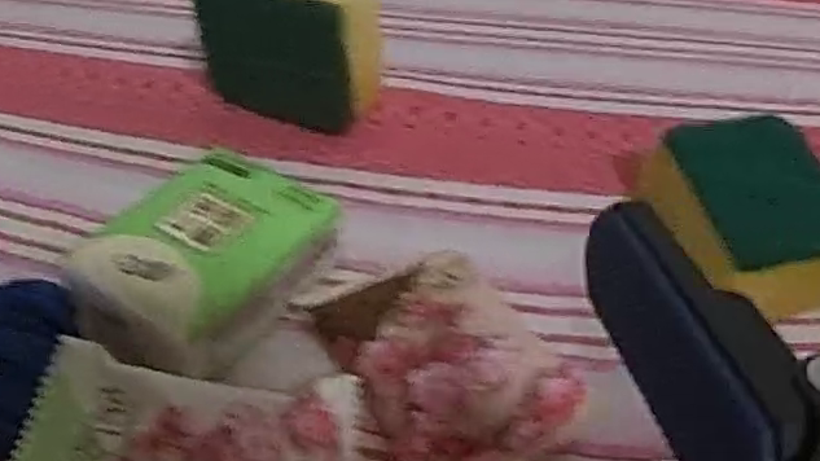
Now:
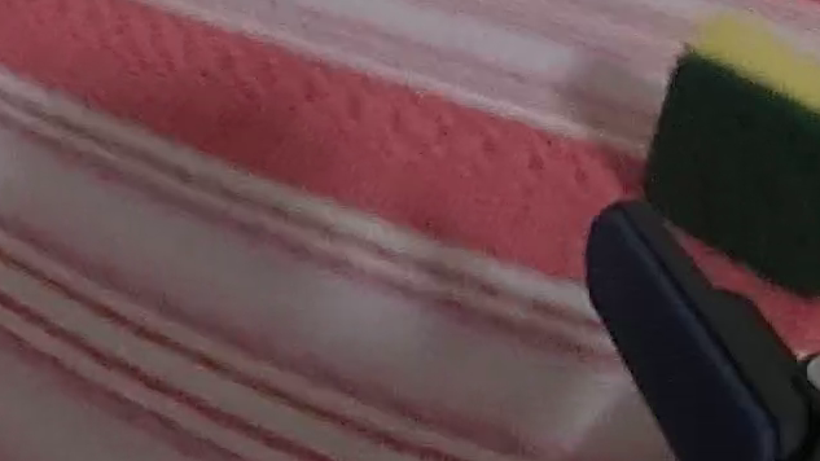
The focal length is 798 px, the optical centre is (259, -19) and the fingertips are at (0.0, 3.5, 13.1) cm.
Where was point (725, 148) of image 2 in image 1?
[244, 43]
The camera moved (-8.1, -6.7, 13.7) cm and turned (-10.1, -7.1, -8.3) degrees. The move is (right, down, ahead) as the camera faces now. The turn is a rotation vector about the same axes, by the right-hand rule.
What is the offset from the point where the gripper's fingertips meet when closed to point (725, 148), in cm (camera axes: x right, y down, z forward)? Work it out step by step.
In image 1: (244, 43)
Lens distortion: too large to triangulate
Depth by eye ≈ 16.5 cm
Right of the camera ≈ 11.2 cm
Down from the camera ≈ 4.0 cm
From the fingertips = (right, down, depth) - fingertips = (11.2, 4.0, 16.5) - (0.0, 3.5, 13.1) = (11.2, 0.5, 3.4) cm
Would the fingertips close on that exact spot? no
